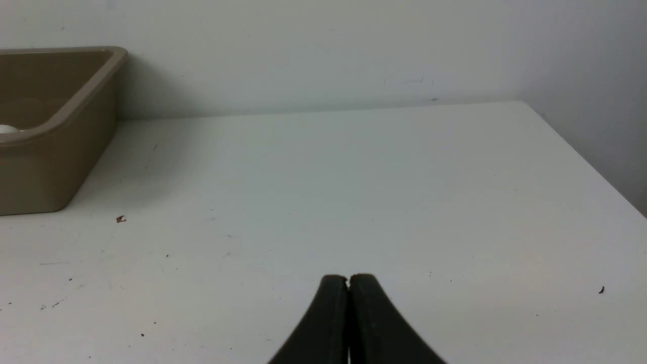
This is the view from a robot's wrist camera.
**Question:** So how far away from us is pixel (309,243) in this picture?
**Answer:** approx. 37.4 cm

**Question:** Distance of the bin @ (45,167) relative to pixel (240,103)?
**Answer:** approx. 25.1 cm

**Question:** From the camera's viewpoint, is pixel (342,166) closer in than the bin @ (45,167)?
**Answer:** no

**Question:** What's the depth of pixel (314,85) in this frame?
**Answer:** approx. 57.3 cm

**Question:** What distance separates pixel (258,66) from the camera?
**Answer:** approx. 55.4 cm

**Question:** Find the depth of pixel (26,249).
**Answer:** approx. 37.6 cm

**Question:** What distance separates pixel (26,249) from pixel (314,85)?
**Answer:** approx. 35.0 cm

**Question:** Relative to the camera, is pixel (240,103) nearer than pixel (18,186)?
**Answer:** no

